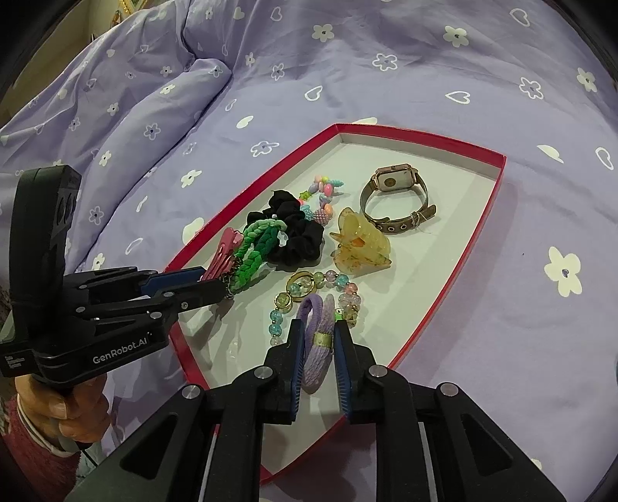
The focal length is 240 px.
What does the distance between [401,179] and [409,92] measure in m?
0.193

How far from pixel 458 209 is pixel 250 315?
0.183m

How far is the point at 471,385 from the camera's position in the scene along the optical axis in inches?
3.79

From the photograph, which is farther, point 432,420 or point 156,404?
point 156,404

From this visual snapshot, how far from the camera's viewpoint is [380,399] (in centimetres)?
6.9

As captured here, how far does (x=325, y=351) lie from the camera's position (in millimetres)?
120

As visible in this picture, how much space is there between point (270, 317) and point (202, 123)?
22.33 inches

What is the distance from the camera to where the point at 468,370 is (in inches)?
4.00

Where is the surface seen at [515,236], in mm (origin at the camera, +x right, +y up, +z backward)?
(151, 21, -131)

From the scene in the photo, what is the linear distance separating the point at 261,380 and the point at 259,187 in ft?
0.706

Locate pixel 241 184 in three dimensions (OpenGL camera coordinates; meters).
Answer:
(-0.091, 0.100, -0.276)

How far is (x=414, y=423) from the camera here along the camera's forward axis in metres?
0.053

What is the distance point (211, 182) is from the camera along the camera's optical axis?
0.309 meters

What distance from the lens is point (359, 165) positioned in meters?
0.236

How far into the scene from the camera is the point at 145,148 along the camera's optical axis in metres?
0.424

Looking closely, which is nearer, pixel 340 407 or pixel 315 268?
pixel 340 407

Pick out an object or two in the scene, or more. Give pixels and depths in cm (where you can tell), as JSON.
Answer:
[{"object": "purple hair tie", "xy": [319, 340]}, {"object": "rose-gold watch", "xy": [394, 192], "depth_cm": 19.6}]

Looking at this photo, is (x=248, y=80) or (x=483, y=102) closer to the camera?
(x=483, y=102)
